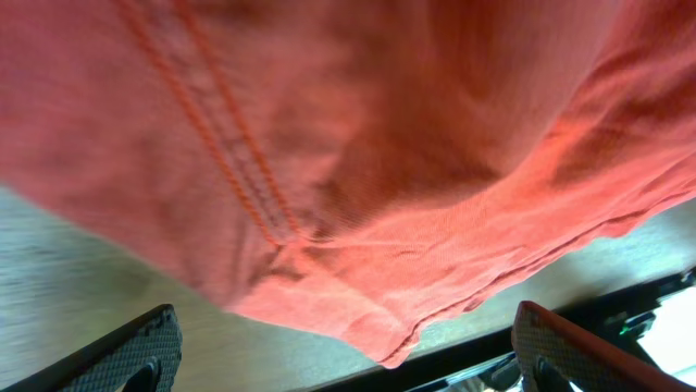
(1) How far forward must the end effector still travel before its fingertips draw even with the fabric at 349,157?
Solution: Close to 12 mm.
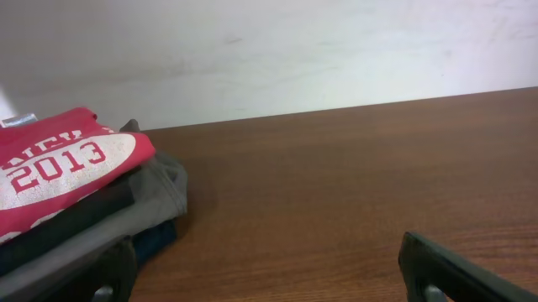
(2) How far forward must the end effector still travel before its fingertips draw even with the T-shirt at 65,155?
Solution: Close to 164 mm.
